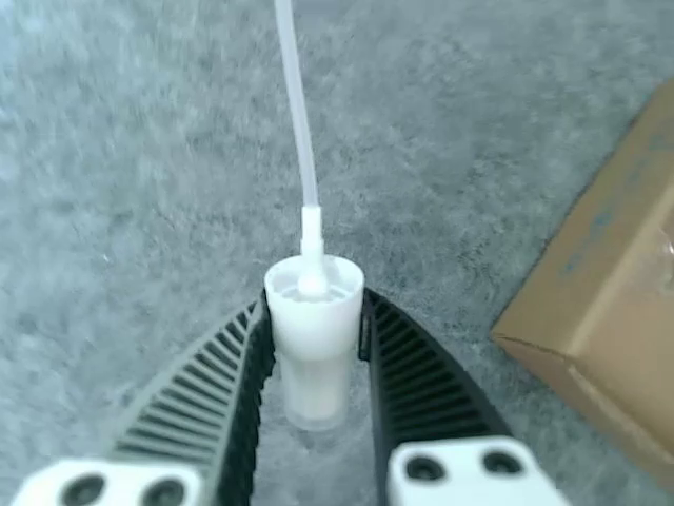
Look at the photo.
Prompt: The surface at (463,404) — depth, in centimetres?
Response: 9.3 cm

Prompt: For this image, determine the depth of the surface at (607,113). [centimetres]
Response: 26.9 cm

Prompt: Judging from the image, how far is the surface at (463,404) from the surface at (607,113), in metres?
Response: 0.243 m

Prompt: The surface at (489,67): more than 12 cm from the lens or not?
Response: yep

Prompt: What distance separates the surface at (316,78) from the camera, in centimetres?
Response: 24.7 cm

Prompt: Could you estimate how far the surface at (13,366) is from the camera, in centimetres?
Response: 20.7 cm

